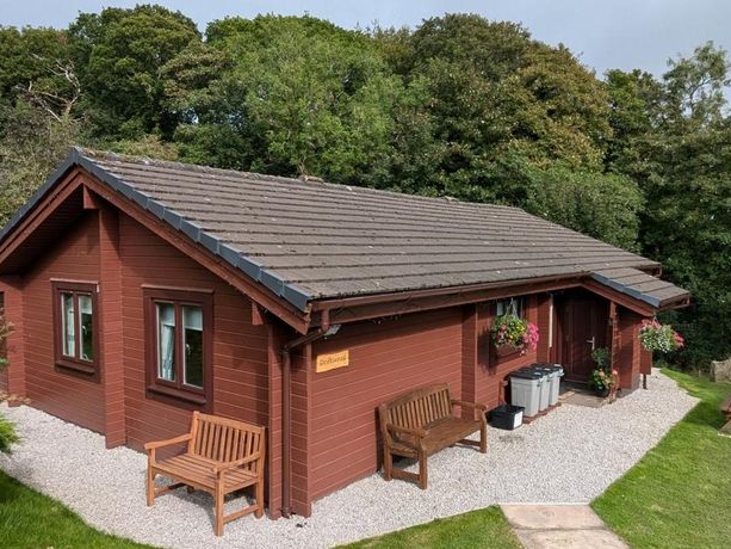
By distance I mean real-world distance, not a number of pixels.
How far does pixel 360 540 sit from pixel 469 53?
89.5ft

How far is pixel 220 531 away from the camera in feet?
18.7

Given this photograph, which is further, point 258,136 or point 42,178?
point 258,136

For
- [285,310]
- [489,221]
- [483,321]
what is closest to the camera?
[285,310]

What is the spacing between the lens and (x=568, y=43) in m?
29.6

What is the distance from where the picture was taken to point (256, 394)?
651 cm

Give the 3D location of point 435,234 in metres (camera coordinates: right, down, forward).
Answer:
(1.28, -0.72, 10.20)

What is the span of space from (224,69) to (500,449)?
1101 inches

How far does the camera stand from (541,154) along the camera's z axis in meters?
23.5

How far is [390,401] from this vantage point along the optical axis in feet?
24.4

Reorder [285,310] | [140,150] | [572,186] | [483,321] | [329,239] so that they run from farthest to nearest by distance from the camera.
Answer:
[140,150] → [572,186] → [483,321] → [329,239] → [285,310]

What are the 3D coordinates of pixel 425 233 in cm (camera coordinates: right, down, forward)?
(106, -72, 1000)

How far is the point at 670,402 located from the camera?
37.0 ft

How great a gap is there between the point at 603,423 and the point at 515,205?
14.7m

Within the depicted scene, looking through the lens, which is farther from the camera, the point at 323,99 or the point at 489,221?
the point at 323,99

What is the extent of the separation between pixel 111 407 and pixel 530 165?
18519 millimetres

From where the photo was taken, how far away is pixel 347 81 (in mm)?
29401

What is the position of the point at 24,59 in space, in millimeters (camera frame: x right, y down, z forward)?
(-22700, -14414, 40342)

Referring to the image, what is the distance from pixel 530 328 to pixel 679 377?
7.47 m

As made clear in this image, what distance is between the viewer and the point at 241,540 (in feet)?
18.5

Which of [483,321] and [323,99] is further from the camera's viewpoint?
[323,99]

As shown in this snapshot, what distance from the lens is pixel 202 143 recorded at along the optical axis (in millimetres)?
27533

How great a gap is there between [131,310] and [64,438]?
222 centimetres
